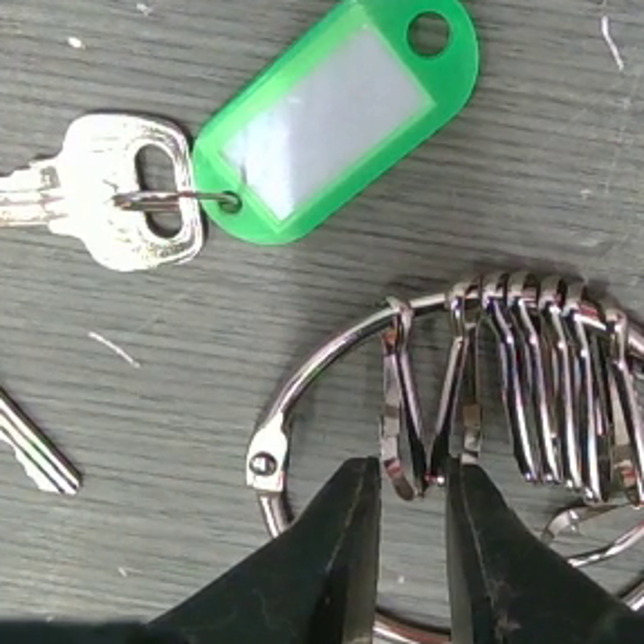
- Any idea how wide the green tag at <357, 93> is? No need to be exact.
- 2 cm
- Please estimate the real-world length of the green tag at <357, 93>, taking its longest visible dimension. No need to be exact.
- 5 cm
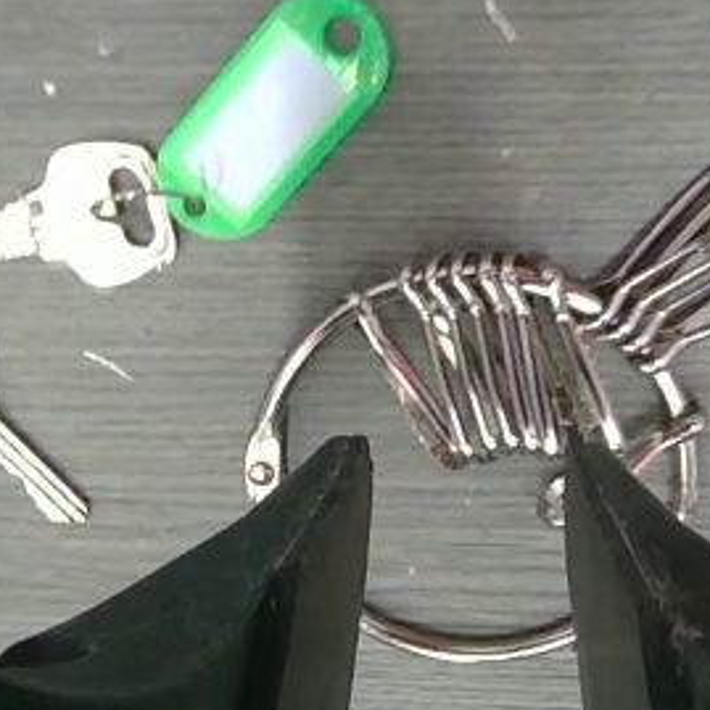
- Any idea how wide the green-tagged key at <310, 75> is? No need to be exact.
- 2 cm
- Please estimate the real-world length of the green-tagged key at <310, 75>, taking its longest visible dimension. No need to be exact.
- 5 cm
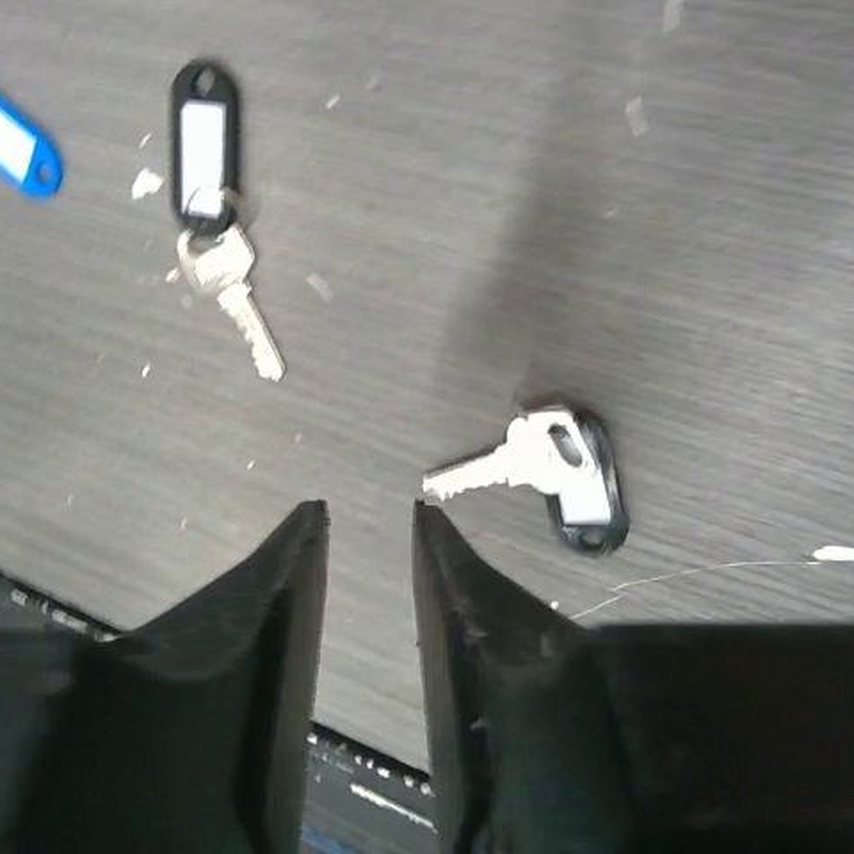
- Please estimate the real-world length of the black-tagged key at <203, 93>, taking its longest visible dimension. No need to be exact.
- 5 cm
